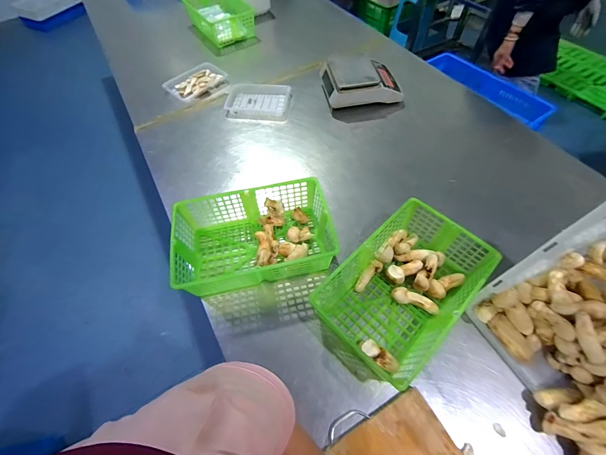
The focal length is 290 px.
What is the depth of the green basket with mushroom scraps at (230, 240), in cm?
66.6
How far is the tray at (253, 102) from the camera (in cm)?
100.0
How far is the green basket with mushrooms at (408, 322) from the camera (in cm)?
59.1
